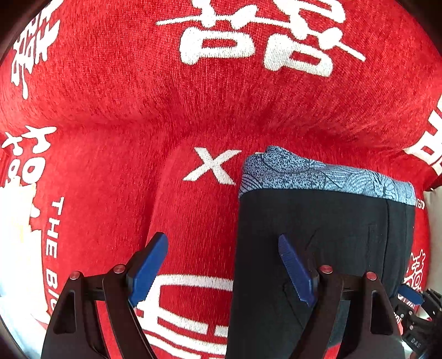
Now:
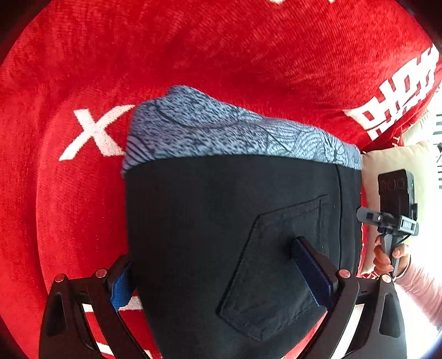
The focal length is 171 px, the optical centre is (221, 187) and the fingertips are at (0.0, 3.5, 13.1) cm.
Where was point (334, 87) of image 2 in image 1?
[388, 131]
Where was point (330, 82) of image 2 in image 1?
[383, 127]
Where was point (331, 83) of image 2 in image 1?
[384, 128]
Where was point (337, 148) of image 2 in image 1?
[386, 185]
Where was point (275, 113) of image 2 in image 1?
[345, 157]
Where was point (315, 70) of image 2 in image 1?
[367, 121]
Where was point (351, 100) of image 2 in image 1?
[406, 139]
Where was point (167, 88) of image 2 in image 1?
[265, 142]
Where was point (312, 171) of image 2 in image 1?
[362, 203]
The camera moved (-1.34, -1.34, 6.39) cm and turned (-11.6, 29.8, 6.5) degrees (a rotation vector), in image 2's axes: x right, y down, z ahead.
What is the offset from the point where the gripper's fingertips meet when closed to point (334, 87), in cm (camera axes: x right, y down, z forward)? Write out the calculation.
In image 1: (388, 131)
Lens distortion: too large to triangulate
Depth by eye ≈ 14.4 cm
Right of the camera ≈ 13.4 cm
Down from the camera ≈ -11.8 cm
From the fingertips = (right, down, depth) − fingertips = (13.4, -11.8, 14.4) − (0.0, 3.5, 13.1) = (13.4, -15.3, 1.3) cm
Between the fingers? no
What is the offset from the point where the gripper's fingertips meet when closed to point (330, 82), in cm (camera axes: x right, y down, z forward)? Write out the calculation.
In image 1: (383, 127)
Lens distortion: too large to triangulate
Depth by eye ≈ 13.6 cm
Right of the camera ≈ 12.2 cm
Down from the camera ≈ -11.9 cm
From the fingertips = (right, down, depth) − fingertips = (12.2, -11.9, 13.6) − (0.0, 3.5, 13.1) = (12.2, -15.4, 0.5) cm
Between the fingers? no
